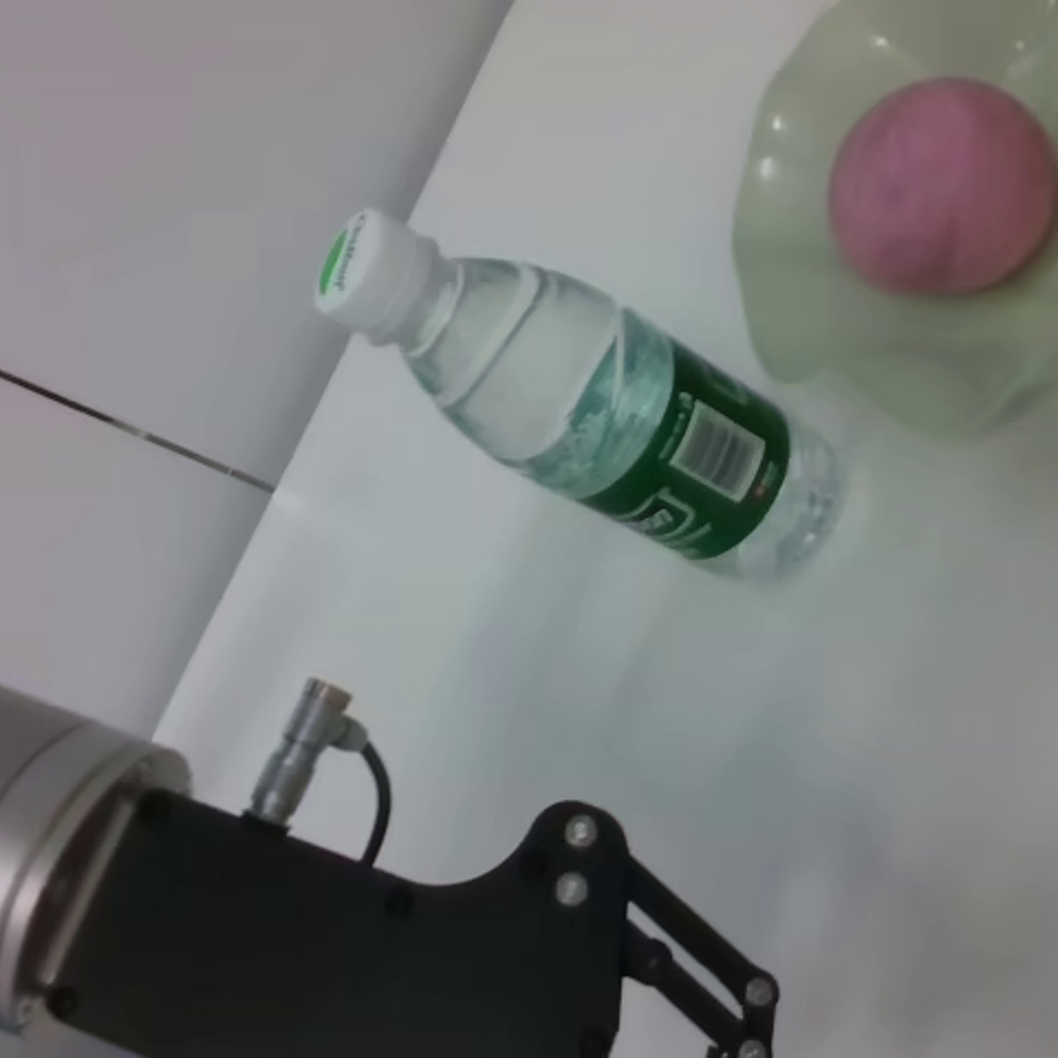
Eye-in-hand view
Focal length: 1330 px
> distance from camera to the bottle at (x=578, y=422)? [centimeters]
Approximately 38 cm.
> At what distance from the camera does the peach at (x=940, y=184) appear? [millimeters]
Roughly 385 mm from the viewpoint.
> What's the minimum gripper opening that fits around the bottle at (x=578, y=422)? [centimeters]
Somewhere near 6 cm.
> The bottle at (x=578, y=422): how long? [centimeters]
That's around 18 cm.
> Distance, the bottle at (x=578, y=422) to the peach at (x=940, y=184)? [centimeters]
Around 12 cm, point to point.
